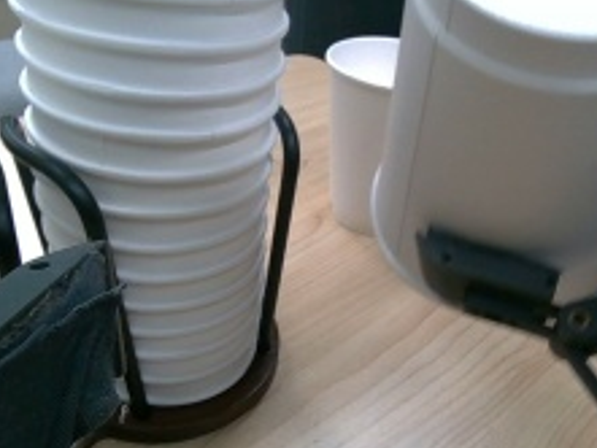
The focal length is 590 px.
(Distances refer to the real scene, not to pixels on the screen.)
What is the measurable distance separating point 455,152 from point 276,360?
0.180 meters

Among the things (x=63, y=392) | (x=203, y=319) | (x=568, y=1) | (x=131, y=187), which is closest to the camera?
(x=63, y=392)

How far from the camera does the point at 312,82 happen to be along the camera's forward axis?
0.608 m

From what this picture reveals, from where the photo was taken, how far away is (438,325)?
32.6cm

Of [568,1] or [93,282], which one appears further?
[568,1]

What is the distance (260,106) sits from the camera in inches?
7.94

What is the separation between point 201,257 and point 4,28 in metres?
1.572

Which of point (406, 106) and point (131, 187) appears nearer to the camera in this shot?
point (406, 106)

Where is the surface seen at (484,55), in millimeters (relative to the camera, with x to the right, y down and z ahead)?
(38, -34, 117)

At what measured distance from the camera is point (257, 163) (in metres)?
0.211

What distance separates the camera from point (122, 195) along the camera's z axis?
195 mm

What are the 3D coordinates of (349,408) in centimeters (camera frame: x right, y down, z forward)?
(2.5, 8.8, 27.5)

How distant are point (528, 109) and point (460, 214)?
0.121 ft

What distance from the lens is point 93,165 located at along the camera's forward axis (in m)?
0.190

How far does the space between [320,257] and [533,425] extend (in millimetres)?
160

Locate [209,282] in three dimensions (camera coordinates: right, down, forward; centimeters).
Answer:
(-3.3, 2.2, 22.5)

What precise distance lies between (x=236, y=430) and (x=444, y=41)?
0.202 metres

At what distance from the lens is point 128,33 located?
0.168 meters

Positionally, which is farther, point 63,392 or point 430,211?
point 430,211

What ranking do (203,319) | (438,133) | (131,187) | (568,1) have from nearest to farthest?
1. (568,1)
2. (438,133)
3. (131,187)
4. (203,319)

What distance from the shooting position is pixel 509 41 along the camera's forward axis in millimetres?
113

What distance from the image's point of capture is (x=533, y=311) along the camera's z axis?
0.147m
